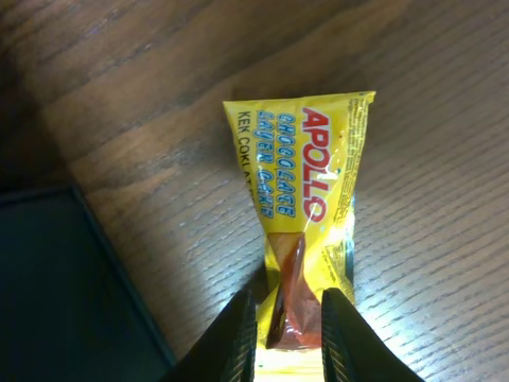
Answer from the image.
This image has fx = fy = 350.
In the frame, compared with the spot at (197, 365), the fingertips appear higher.
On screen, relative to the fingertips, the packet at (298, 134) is higher.
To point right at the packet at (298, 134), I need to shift 0.4 centimeters right and 4.2 centimeters up.
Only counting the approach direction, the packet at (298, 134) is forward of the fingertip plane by 3.5 centimeters.
